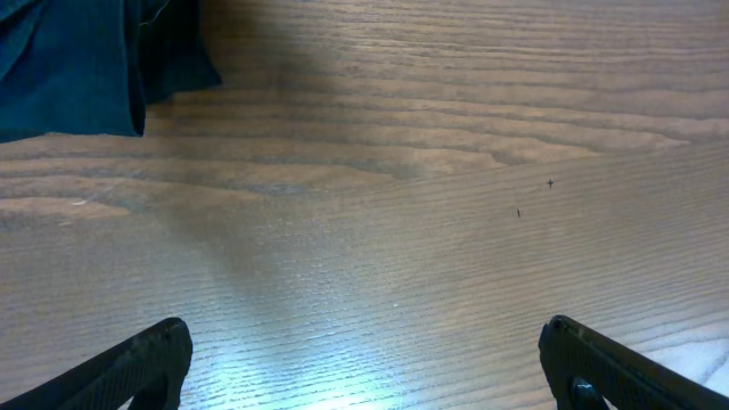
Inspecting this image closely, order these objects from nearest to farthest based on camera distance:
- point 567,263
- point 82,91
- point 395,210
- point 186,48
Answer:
1. point 82,91
2. point 186,48
3. point 395,210
4. point 567,263

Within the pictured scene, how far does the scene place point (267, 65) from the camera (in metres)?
0.236

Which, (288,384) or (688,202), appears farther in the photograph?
(688,202)

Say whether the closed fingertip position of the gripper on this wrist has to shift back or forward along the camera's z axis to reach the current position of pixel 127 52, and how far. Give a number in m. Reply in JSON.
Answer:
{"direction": "forward", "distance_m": 0.051}

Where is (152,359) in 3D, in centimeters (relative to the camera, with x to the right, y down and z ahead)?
(-4.7, 3.3, 7.9)

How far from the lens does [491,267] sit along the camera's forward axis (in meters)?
0.269

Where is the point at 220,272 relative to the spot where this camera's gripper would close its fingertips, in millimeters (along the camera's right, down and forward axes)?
(-87, 6, 124)

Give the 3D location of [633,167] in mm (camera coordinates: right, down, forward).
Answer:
(226, -32, 312)

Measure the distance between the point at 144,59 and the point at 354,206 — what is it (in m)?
0.140

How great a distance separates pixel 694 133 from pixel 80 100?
0.455 meters

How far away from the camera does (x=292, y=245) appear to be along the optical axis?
23.2 centimetres

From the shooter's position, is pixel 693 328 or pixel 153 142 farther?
pixel 693 328

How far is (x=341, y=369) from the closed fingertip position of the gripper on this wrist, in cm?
15.7

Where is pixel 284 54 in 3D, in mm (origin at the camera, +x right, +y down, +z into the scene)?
(-55, -98, 240)

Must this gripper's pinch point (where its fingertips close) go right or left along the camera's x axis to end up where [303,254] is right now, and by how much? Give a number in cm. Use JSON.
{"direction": "left", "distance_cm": 4.0}

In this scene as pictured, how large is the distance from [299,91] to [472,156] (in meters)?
0.131

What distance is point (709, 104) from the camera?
344 mm

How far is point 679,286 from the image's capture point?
317mm

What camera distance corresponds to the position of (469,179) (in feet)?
0.883

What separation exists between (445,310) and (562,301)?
9.9 centimetres

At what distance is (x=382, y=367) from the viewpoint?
0.794 ft

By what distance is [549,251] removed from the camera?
11.15 inches

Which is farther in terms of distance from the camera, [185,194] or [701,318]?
[701,318]

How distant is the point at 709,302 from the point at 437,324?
0.864 ft

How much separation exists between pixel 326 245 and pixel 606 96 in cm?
26.8

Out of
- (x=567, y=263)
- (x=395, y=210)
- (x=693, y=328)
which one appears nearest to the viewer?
(x=395, y=210)

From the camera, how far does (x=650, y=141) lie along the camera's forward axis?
1.051ft
